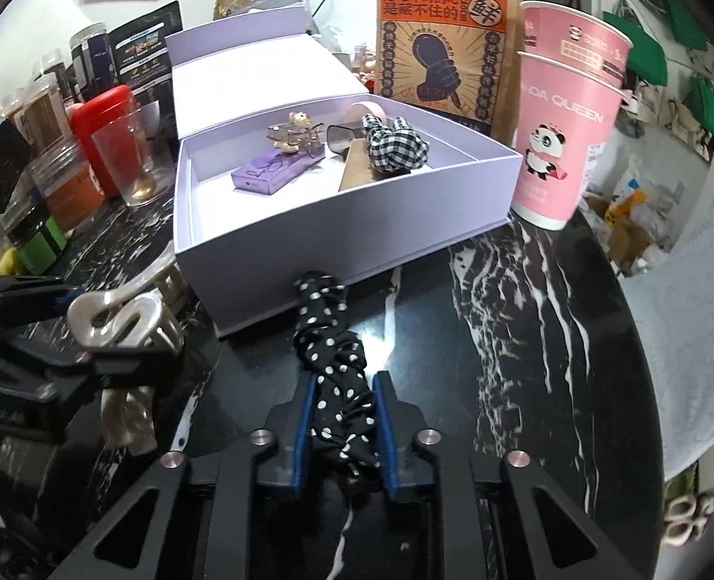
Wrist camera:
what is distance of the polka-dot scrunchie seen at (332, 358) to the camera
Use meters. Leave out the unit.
0.116
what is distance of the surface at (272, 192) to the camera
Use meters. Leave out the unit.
0.236
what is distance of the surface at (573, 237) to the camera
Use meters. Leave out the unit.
0.201
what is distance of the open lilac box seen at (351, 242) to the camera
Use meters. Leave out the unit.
0.149
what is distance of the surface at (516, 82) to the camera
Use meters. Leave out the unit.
0.202
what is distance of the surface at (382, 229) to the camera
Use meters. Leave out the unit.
0.153
